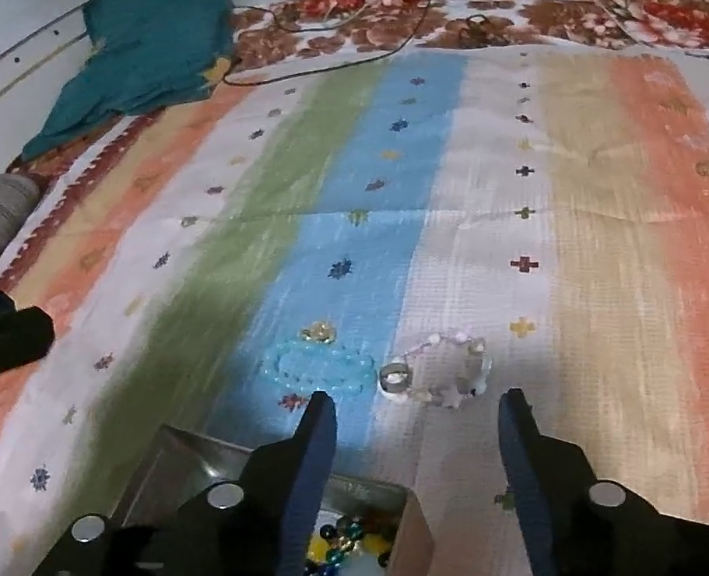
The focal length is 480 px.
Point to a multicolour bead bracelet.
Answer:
(332, 570)

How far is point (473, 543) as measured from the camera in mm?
204

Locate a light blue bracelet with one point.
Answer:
(320, 367)

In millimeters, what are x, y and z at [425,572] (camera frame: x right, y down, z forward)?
(29, 134, 195)

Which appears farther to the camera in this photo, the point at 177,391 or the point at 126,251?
the point at 126,251

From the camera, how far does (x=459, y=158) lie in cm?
44.0

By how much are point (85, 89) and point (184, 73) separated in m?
0.22

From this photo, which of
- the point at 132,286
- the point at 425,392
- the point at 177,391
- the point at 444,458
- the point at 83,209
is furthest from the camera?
the point at 83,209

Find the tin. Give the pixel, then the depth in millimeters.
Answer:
[406,553], 167 millimeters

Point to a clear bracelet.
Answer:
[444,367]

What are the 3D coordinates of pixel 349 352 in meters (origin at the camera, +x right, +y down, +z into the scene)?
(-0.004, 0.042, 0.313)

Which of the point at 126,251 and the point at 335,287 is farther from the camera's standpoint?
the point at 126,251

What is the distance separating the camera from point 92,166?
0.68 meters

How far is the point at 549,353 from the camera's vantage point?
0.27m

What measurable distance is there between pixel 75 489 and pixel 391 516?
0.23 m

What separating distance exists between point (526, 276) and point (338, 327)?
136 mm

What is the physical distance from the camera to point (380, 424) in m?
0.27

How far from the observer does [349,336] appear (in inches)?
12.80

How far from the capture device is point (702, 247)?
291 mm

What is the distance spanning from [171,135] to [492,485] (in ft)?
2.14

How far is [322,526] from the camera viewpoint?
0.762 ft
